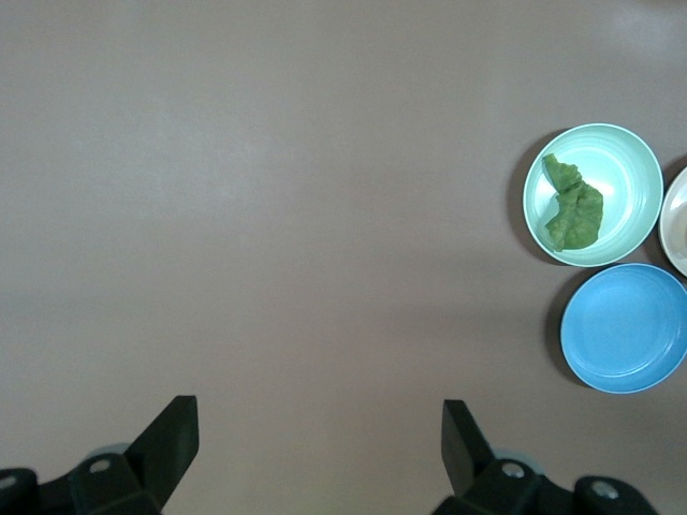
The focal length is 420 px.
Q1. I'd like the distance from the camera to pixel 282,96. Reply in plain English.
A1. The depth is 572 millimetres.

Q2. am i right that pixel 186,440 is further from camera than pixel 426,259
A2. no

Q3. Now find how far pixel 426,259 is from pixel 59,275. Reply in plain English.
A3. The distance is about 533 millimetres.

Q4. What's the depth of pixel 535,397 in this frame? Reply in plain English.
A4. Its depth is about 639 millimetres.

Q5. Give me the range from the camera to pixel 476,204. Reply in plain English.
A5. Looks like 598 millimetres.

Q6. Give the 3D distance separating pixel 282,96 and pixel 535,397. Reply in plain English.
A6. 584 millimetres

